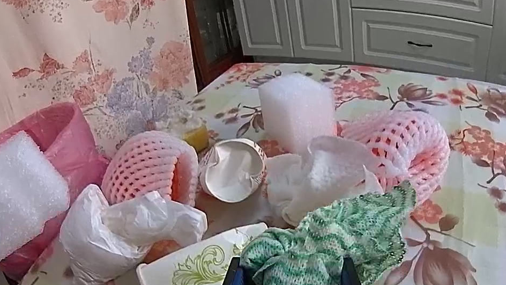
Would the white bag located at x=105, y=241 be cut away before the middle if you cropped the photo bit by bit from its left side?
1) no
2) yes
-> 2
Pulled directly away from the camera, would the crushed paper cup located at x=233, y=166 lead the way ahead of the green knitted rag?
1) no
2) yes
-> 2
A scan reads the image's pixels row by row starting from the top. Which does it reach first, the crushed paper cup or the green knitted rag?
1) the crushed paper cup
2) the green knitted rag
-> 1
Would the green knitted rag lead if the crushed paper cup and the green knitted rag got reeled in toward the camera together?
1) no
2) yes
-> 2
